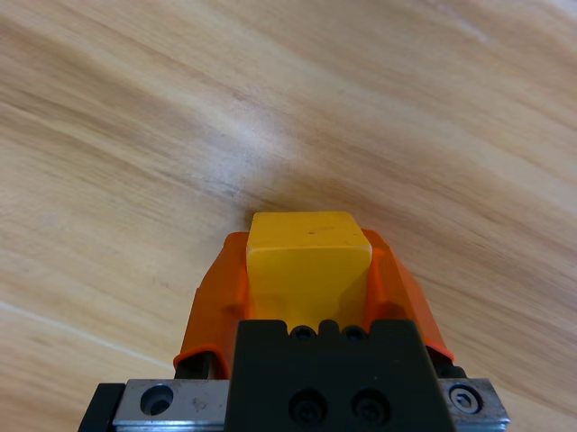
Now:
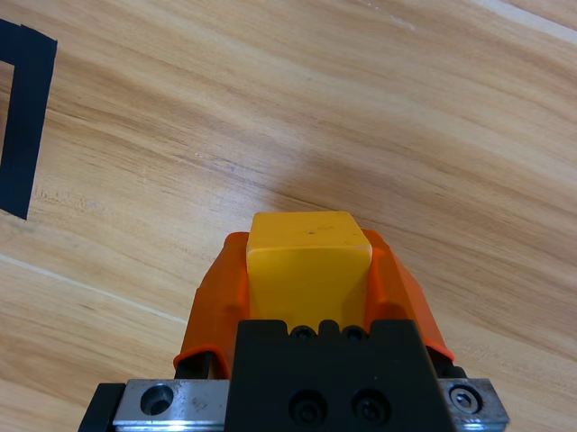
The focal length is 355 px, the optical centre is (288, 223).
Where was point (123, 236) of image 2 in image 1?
[87, 263]
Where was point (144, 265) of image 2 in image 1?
[114, 298]
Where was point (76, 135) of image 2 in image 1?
[25, 134]
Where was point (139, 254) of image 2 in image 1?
[108, 285]
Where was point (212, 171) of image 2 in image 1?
[206, 195]
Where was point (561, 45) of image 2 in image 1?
out of view
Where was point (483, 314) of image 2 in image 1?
[505, 374]
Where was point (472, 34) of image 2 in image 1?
[556, 55]
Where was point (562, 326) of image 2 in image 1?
out of view
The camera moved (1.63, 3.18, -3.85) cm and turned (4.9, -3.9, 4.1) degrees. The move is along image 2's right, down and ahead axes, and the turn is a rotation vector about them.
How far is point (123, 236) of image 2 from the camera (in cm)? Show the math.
Match in image 1: (87, 263)
Lens distortion: small
Corrected for the turn = (87, 263) rotated by (-4.9, 3.9, -4.1) degrees = (119, 305)
Disparity in y = 305 - 236 = 69 px
Pixels from centre = 305 - 223 = 82 px
Depth = (focal length × move down - pixels from centre × move ahead) / disparity = (355 × 3.18 - 82 × (-3.85)) / 69 = (1128.9 - (-315.7)) / 69 = 1444.6 / 69 = 20.9 cm
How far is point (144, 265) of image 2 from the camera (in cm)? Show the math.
Match in image 1: (114, 298)
Lens distortion: small
Corrected for the turn = (114, 298) rotated by (-4.9, 3.9, -4.1) degrees = (146, 339)
Disparity in y = 339 - 265 = 74 px
Pixels from centre = 339 - 223 = 116 px
Depth = (focal length × move down - pixels from centre × move ahead) / disparity = (355 × 3.18 - 116 × (-3.85)) / 74 = (1128.9 - (-446.6)) / 74 = 1575.5 / 74 = 21.3 cm
